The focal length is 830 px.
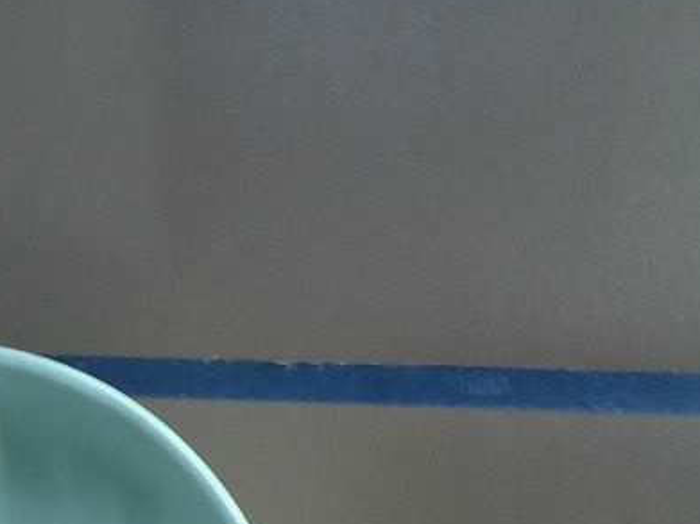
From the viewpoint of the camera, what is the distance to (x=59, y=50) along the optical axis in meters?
0.208

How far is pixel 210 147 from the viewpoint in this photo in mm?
206

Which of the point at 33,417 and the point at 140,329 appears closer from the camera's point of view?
the point at 33,417

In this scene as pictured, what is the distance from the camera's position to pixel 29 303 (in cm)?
19.9

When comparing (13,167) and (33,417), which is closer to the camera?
(33,417)

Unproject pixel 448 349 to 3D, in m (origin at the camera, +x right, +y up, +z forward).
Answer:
(0.024, -0.021, 0.200)

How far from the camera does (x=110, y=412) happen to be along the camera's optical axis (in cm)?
15.9

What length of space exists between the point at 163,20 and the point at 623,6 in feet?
0.377

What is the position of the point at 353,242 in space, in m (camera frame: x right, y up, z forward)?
(0.001, 0.005, 0.203)

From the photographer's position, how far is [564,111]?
0.209 m

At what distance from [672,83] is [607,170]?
0.027 m

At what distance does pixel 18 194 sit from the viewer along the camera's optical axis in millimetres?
203

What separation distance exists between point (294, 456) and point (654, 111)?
0.122 meters

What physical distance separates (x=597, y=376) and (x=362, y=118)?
8.4cm

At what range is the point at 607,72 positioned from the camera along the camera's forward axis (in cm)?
21.0

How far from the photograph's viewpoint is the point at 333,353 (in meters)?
0.200

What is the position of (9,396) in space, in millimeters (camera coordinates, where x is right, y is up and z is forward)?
(-68, -27, 162)

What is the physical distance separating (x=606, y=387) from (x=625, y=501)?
27mm

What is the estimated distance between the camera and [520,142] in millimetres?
207

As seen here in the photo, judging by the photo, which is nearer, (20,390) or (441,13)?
(20,390)

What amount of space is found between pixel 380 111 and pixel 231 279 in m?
0.056
